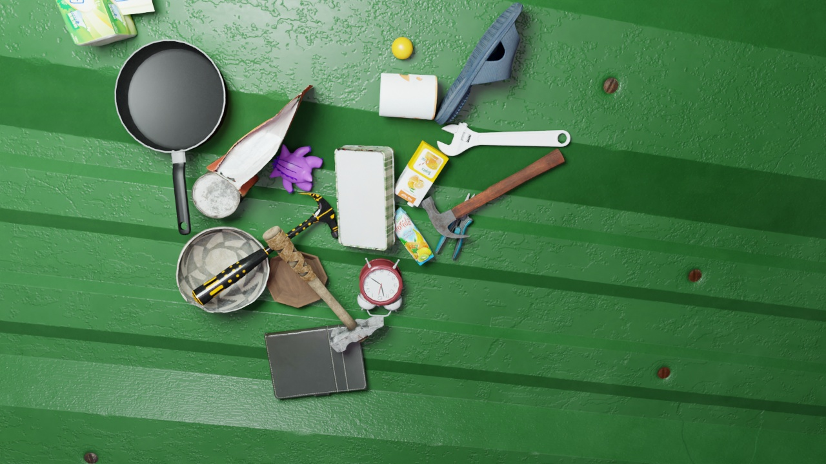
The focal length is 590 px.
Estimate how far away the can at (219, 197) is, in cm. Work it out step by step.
Opposite edges: (191, 195), (241, 195)
Actual span across the line of sight: about 9.7 cm
Span in pixels = 241 - 191 = 50 px
Distance = focal length * actual span / span in pixels = 590 * 9.7 / 50 = 114.5 cm
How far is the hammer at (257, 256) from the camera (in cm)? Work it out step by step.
Opposite edges: (192, 290), (336, 217)
Actual span across the line of sight: about 32.0 cm
Span in pixels = sqrt((336 - 192)^2 + (290 - 217)^2) = 161 px
Distance = focal length * actual span / span in pixels = 590 * 32.0 / 161 = 117.3 cm
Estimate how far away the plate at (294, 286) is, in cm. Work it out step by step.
Opposite edges: (268, 280), (327, 280)
Actual span across the line of sight: about 12.7 cm
Span in pixels = 327 - 268 = 59 px
Distance = focal length * actual span / span in pixels = 590 * 12.7 / 59 = 127.0 cm
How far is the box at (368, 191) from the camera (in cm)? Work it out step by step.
Opposite edges: (364, 145), (365, 249)
Actual span across the line of sight: about 20.8 cm
Span in pixels = sqrt((365 - 364)^2 + (249 - 145)^2) = 104 px
Distance = focal length * actual span / span in pixels = 590 * 20.8 / 104 = 118.0 cm
